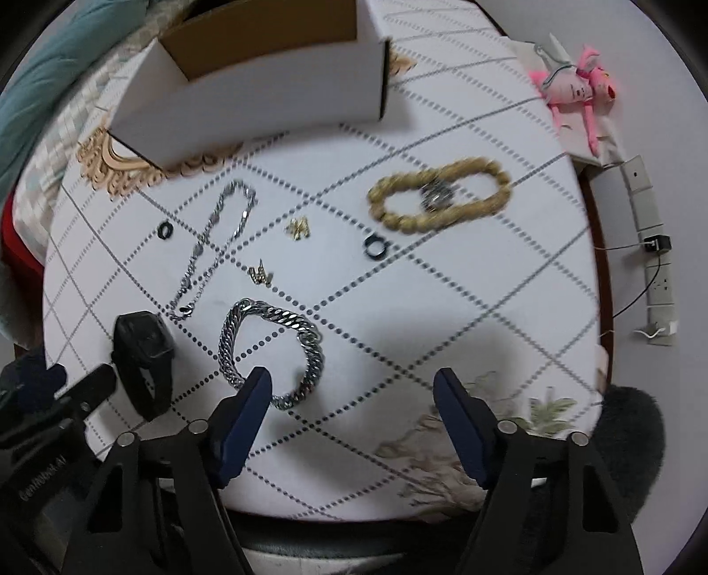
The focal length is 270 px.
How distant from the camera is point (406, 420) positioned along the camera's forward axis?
149 millimetres

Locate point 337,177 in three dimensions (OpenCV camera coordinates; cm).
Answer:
(-0.9, -7.7, 15.8)

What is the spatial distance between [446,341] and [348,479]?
0.11 meters

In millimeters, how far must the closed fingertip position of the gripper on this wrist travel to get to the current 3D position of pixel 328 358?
28

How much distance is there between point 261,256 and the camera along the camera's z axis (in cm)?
15.7

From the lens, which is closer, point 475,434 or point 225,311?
point 475,434

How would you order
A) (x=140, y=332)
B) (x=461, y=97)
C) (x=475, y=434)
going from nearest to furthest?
(x=475, y=434) < (x=140, y=332) < (x=461, y=97)

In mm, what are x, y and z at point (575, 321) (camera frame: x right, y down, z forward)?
(159, 15, 146)

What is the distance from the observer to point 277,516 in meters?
0.15

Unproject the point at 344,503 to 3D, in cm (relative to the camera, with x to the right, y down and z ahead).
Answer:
(-0.5, 13.6, 14.7)

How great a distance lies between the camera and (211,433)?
0.07 metres

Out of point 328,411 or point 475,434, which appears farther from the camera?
point 328,411

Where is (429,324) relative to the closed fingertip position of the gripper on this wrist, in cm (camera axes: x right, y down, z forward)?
(4.3, -2.3, 2.2)

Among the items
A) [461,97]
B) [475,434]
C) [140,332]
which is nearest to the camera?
[475,434]

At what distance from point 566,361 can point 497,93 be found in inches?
8.72

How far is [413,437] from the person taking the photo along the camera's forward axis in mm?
148

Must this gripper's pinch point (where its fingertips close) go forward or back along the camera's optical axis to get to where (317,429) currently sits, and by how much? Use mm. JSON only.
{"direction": "forward", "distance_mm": 22}

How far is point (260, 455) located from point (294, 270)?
0.12 meters

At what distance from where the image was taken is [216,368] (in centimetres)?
15.5

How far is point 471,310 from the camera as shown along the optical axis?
151 mm

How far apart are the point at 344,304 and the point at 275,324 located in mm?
42

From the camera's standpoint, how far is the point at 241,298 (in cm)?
15.6

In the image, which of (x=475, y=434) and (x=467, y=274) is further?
(x=467, y=274)

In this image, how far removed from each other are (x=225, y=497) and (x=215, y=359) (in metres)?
0.11

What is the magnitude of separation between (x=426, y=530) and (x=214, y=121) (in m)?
0.32

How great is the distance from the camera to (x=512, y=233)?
5.98 inches

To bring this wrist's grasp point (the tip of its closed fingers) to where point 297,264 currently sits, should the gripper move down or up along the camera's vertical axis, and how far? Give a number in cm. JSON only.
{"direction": "up", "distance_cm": 5.7}
